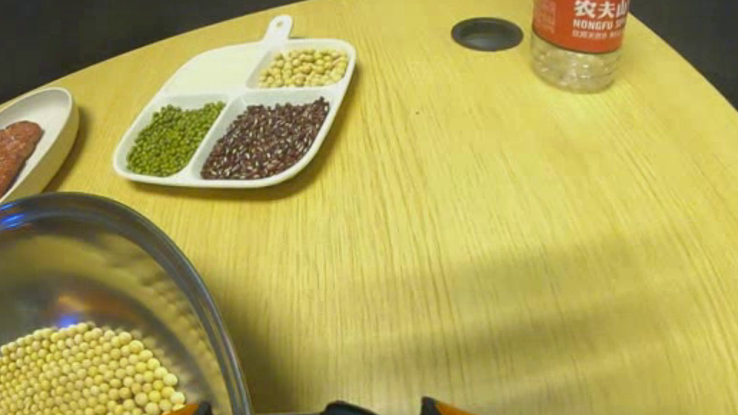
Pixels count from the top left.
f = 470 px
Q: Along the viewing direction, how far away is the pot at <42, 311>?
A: About 206 millimetres
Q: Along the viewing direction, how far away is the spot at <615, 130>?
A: About 239 millimetres
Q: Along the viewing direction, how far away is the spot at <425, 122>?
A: About 270 millimetres
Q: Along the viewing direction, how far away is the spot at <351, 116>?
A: About 288 millimetres
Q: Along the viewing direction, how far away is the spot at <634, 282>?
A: About 177 millimetres
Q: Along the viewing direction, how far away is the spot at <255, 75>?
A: About 316 millimetres
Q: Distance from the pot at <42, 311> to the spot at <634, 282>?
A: About 304 millimetres
